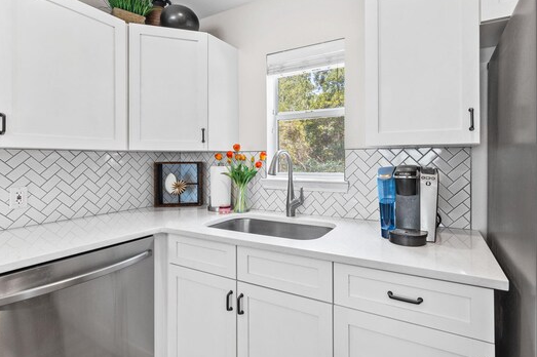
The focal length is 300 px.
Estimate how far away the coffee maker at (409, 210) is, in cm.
138.6
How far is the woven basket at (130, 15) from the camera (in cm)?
194.4
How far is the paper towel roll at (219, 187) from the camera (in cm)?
218.6
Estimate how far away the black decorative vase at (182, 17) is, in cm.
207.4
